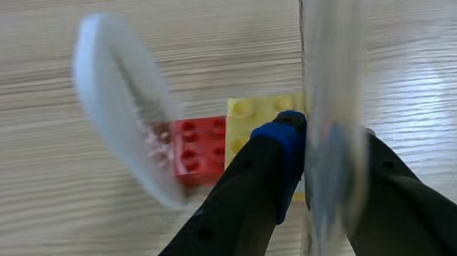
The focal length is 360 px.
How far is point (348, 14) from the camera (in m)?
0.233
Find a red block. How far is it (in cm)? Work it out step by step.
Position in the image: (200, 138)
Opposite edges: (199, 118), (199, 185)
Apparent span = 185 − 118 = 67 px
Physical span ≈ 3.6 cm
Distance from the camera = focal length × physical span ÷ apparent span = 360 × 3.6 ÷ 67 = 19.3 cm
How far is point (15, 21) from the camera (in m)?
0.268
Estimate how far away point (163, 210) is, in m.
0.198
